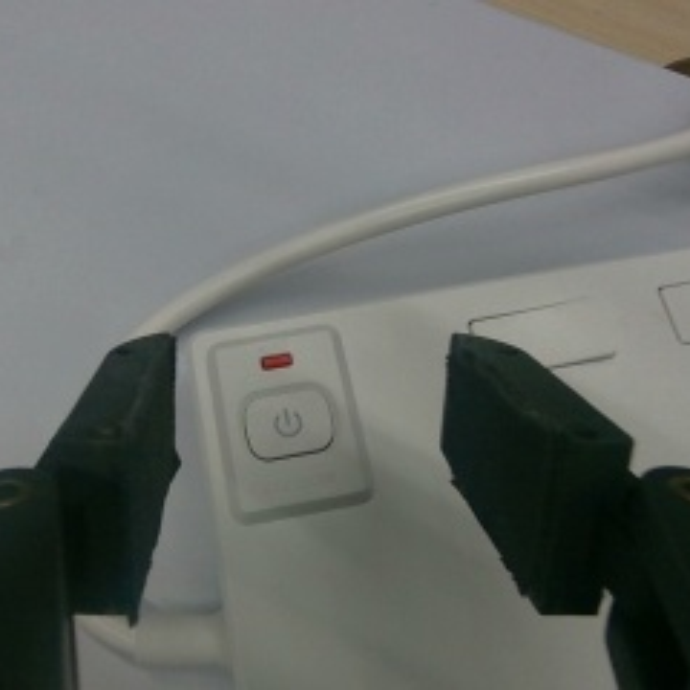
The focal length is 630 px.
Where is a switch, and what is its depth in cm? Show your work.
Pixel: (288, 418)
Edges: (245, 430), (330, 415)
Apparent size = √((330 − 245)² + (430 − 415)²) = 86 px
True size ≈ 1.8 cm
Depth = focal length × true size / apparent size = 630 × 1.8 / 86 = 13.2 cm
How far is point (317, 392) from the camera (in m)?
0.131
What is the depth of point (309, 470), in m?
0.127
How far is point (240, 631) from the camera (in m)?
0.119
